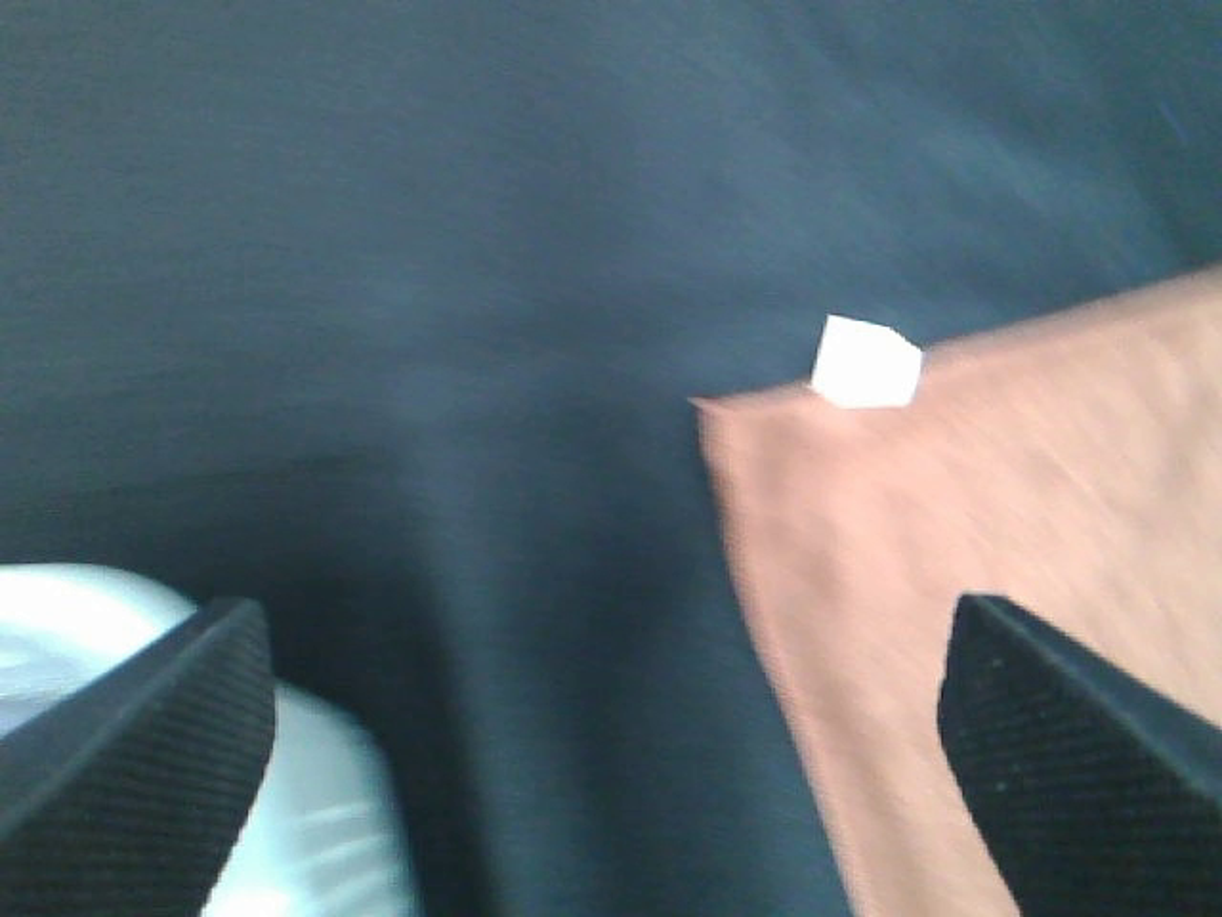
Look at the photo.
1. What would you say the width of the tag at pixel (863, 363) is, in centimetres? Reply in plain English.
A grasp on the tag at pixel (863, 363) requires a jaw opening of about 4.5 centimetres.
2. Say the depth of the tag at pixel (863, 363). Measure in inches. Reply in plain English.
Along the camera's viewing axis, the tag at pixel (863, 363) is 16.4 inches out.
